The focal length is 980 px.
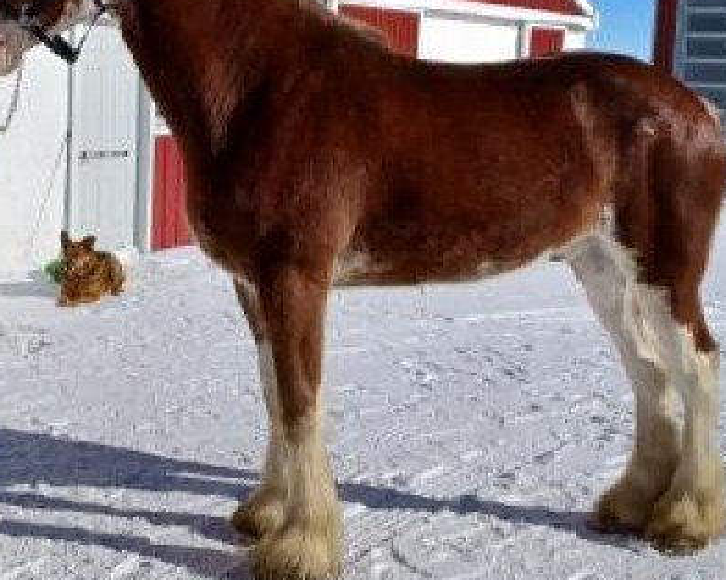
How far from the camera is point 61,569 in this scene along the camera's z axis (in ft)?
11.1

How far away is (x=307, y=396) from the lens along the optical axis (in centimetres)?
327

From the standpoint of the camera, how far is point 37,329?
663 cm

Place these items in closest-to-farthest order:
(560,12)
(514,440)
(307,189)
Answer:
(307,189), (514,440), (560,12)

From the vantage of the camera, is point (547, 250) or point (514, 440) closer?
point (547, 250)

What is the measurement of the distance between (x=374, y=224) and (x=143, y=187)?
6811 mm

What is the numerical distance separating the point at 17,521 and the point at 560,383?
10.1 ft

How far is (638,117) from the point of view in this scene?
3.50 m

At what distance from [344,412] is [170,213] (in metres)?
5.56

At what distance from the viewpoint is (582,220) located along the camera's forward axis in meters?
3.52

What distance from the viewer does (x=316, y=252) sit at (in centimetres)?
319

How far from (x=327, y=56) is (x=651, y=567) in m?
2.09

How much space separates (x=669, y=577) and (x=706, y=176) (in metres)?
1.42

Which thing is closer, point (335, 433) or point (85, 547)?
point (85, 547)

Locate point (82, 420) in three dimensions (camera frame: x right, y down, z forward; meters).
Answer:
(-1.38, 0.64, 4.93)

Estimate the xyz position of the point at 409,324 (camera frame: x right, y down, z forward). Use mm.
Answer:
(330, 242, 7032)

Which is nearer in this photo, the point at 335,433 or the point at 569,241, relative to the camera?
the point at 569,241

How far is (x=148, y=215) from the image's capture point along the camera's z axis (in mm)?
9774

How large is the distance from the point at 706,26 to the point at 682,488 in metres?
20.2

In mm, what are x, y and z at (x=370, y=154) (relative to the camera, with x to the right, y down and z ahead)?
(25, -451, 3251)

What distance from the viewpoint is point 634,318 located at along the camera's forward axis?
3.90m

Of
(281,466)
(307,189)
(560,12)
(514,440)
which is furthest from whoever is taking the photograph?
(560,12)

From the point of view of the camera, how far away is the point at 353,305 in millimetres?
7658
